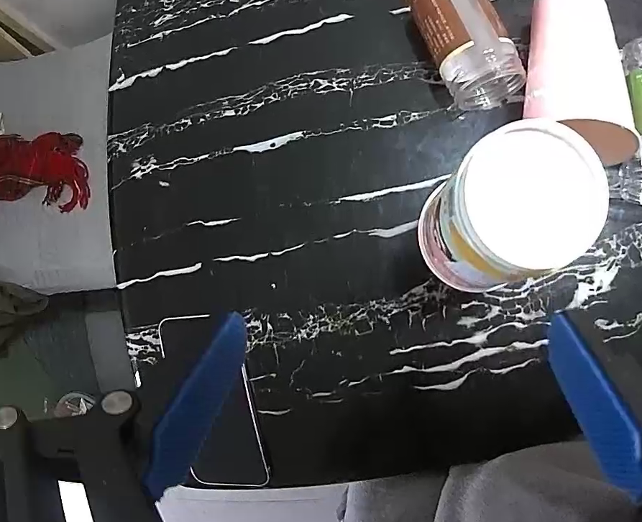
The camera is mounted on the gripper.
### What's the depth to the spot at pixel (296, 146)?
34.1 cm

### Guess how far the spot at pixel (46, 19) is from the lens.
72.1 cm

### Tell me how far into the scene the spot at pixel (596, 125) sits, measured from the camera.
22.2 cm

